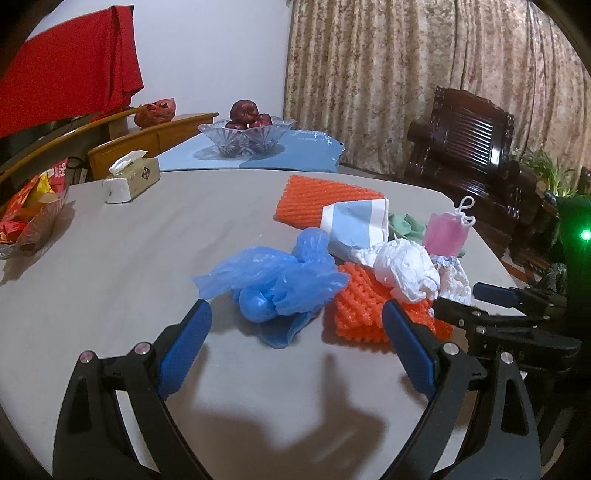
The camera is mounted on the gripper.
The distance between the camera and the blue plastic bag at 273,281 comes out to 15.5 cm.
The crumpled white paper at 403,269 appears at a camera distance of 15.0 cm.
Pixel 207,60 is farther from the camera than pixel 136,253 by 100.1 cm.
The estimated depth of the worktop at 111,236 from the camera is 26.4 cm.
